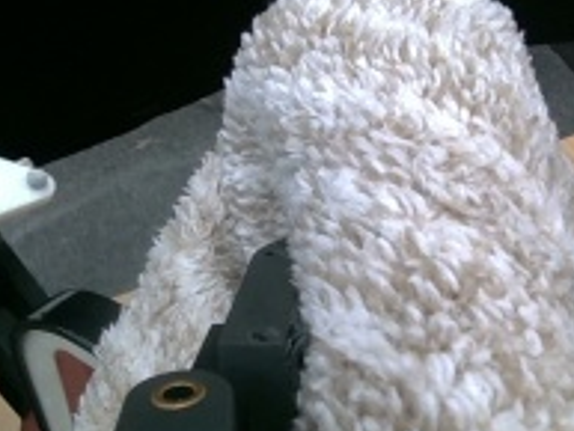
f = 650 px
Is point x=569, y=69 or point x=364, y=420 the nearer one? The nearer one is point x=364, y=420.
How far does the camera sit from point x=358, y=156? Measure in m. Somewhere near 0.09 m.
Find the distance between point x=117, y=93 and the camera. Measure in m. The camera is 1.25 m from point x=117, y=93.
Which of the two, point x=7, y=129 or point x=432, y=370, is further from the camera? Point x=7, y=129, it's more distant.
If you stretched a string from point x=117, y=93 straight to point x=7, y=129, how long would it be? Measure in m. Just about 0.21 m.
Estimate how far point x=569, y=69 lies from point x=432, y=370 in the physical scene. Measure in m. About 1.60 m, straight-line.
